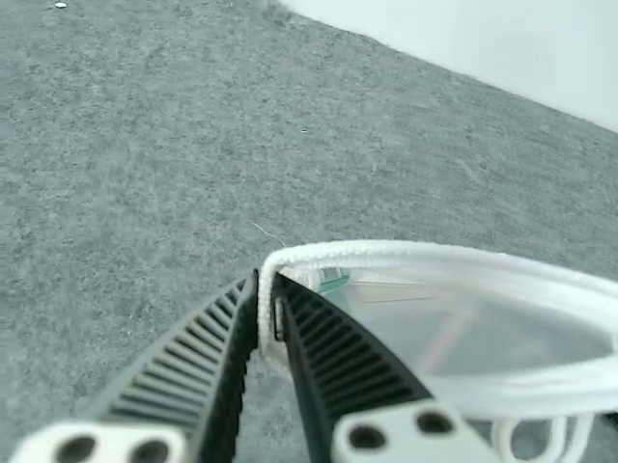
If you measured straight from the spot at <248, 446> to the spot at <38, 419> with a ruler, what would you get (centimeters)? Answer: 12.0 centimeters.
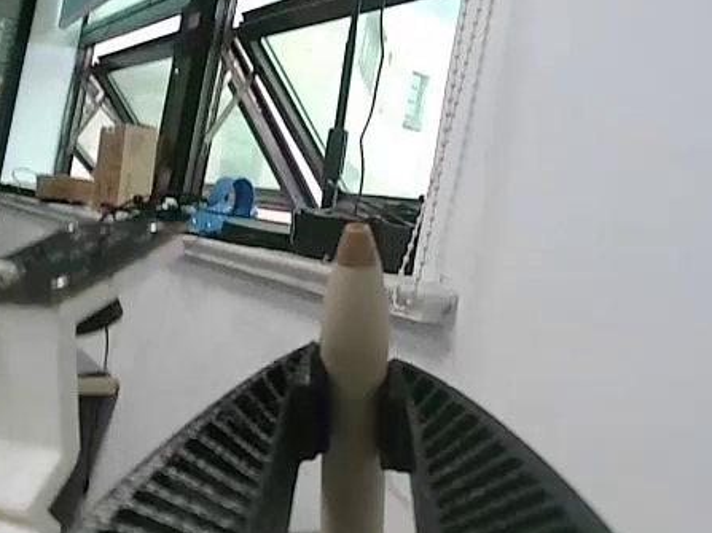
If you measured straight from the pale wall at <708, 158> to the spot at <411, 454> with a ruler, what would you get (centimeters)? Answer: 42.4 centimeters.
